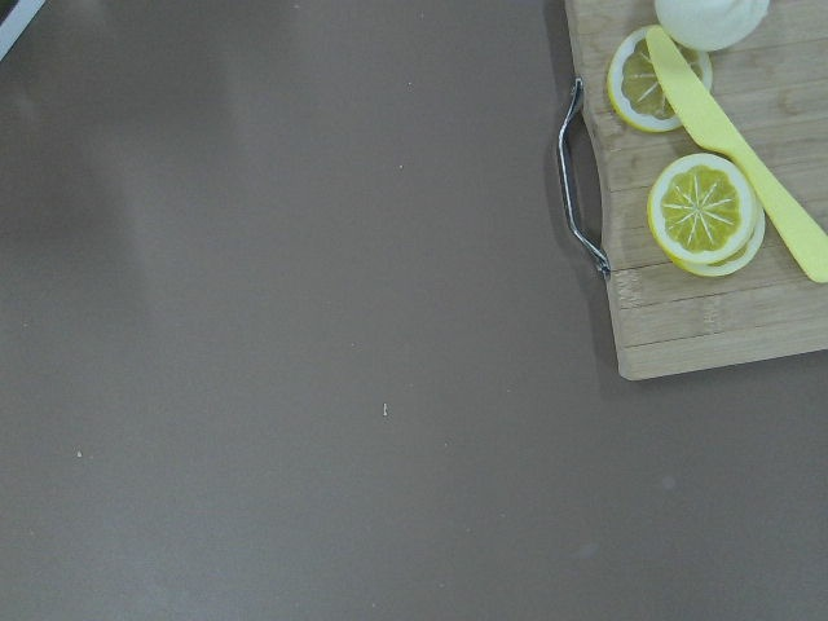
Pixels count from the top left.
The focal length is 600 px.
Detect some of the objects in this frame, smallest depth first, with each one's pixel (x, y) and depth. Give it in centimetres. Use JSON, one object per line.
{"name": "lemon slice", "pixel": [703, 210], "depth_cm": 32.6}
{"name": "yellow knife", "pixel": [704, 120], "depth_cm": 33.0}
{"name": "lemon slice", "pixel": [634, 92], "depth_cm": 33.4}
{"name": "lemon slice", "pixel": [747, 254], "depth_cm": 33.4}
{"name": "wooden cutting board", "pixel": [666, 320], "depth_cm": 34.5}

